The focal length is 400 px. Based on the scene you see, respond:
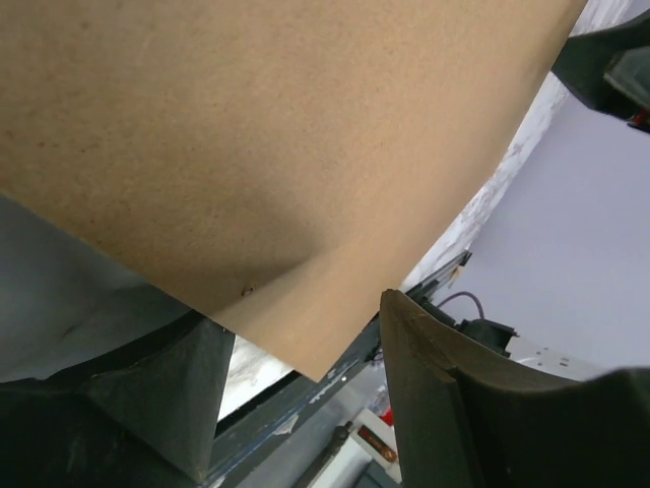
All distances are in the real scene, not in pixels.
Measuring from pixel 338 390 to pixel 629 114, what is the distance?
41.5 centimetres

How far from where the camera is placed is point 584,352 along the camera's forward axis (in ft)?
2.488

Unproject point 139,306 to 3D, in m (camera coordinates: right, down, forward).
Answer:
(-0.055, 0.017, 0.116)

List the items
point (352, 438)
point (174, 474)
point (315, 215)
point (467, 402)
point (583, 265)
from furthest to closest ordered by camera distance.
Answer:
point (352, 438), point (583, 265), point (315, 215), point (174, 474), point (467, 402)

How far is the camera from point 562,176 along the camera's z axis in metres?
0.725

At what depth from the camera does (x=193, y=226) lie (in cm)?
10.3

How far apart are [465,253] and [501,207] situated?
0.115 metres

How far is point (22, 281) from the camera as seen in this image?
8.2 cm

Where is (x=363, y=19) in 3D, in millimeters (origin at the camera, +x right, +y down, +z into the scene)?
(9, -60, 104)

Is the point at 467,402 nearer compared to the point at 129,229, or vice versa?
the point at 467,402

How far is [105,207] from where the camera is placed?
0.260 ft

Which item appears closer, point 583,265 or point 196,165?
point 196,165

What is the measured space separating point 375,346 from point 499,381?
1.581ft

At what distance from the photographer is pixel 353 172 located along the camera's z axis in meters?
0.155

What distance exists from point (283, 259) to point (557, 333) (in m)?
0.798

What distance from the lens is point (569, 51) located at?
31.0cm

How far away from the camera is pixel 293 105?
10.3 cm
